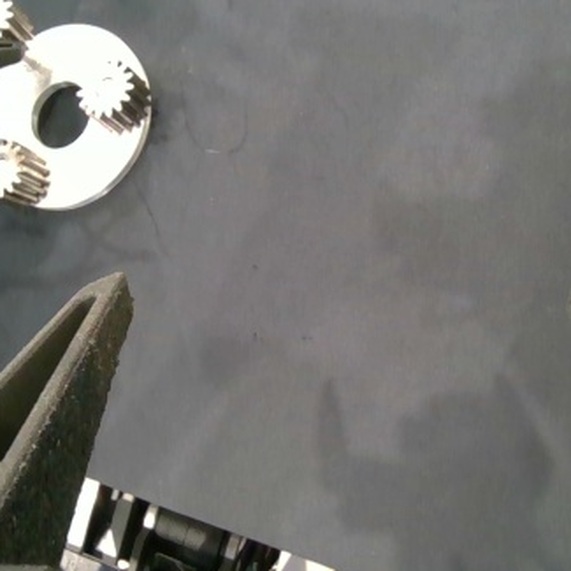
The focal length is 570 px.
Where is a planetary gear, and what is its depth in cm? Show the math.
Location: (14, 176)
Edges: (7, 199), (19, 144)
Span in the image = √((19 - 7)² + (199 - 144)²) = 56 px
True span ≈ 3.9 cm
Distance = focal length · true span / span in the image = 570 · 3.9 / 56 = 39.7 cm
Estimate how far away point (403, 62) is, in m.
0.365
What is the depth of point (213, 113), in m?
0.393
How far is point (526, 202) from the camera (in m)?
0.338
